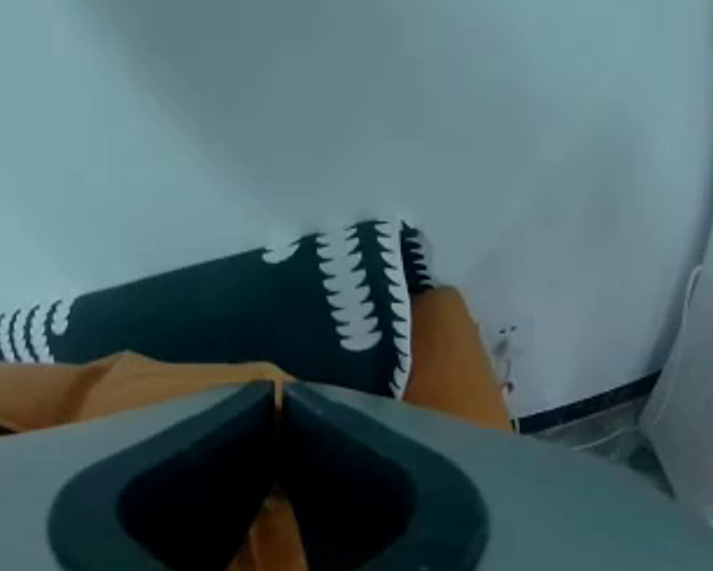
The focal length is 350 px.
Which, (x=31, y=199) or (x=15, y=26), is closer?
(x=15, y=26)

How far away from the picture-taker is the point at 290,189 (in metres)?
0.381

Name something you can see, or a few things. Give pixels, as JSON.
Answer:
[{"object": "cushion", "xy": [64, 388]}]

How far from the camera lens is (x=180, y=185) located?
0.367 meters

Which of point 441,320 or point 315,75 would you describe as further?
point 441,320

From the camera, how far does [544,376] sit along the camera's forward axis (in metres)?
0.622

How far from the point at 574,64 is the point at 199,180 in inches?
17.11

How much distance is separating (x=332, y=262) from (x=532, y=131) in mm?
262

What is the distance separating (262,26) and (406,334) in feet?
1.126

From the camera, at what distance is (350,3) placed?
10.13 inches

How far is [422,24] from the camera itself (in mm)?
274

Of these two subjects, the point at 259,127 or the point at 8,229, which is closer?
the point at 259,127

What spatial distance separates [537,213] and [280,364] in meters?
0.360

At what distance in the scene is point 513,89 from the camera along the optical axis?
320 mm

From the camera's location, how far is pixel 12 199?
360mm

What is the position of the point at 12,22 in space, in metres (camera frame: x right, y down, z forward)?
(-0.389, -0.290, 0.206)

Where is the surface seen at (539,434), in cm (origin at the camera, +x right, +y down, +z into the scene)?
(40.4, 33.3, 75.8)

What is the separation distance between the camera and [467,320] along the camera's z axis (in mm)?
430
